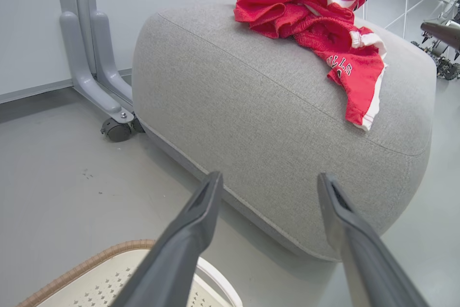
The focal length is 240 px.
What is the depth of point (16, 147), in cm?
50.0
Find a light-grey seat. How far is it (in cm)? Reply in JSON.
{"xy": [239, 103], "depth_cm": 35.4}
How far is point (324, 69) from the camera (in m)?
0.360
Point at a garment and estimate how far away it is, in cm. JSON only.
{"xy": [315, 21], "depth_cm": 36.4}
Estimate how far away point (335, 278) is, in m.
0.522
